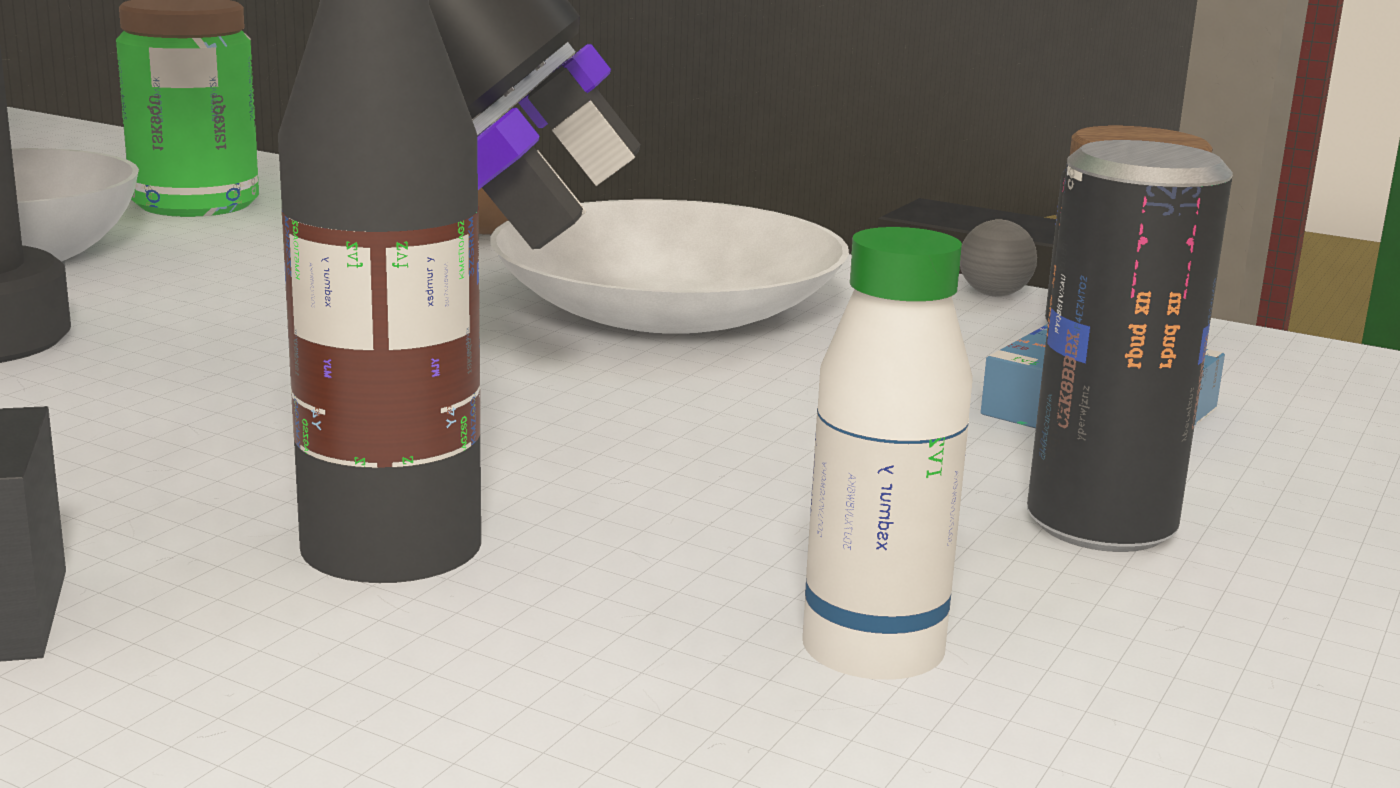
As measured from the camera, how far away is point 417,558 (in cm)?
51.7

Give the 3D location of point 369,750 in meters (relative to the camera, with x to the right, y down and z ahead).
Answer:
(-0.087, 0.094, 0.427)

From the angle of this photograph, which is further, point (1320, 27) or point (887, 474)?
point (1320, 27)

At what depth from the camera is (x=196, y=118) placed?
0.92 metres

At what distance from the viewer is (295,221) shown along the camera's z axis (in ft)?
1.59

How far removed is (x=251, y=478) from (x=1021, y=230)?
16.69 inches

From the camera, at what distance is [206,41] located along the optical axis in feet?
2.99

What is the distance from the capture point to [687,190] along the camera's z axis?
401.6cm

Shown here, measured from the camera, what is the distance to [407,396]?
497 mm

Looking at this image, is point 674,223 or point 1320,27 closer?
point 674,223

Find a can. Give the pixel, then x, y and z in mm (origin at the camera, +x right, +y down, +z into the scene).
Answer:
(1126, 341), at (139, -17, 529)

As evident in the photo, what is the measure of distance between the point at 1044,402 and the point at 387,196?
0.23 metres

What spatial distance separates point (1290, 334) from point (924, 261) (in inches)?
17.19

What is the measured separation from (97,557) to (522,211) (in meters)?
0.19

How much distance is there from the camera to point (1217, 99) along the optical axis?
202.7 cm

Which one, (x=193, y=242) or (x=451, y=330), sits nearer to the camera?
(x=451, y=330)

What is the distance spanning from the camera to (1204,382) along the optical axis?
2.207 ft

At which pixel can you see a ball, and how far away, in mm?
(998, 258), 824 mm

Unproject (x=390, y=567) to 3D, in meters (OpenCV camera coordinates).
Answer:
(-0.098, 0.055, 0.515)
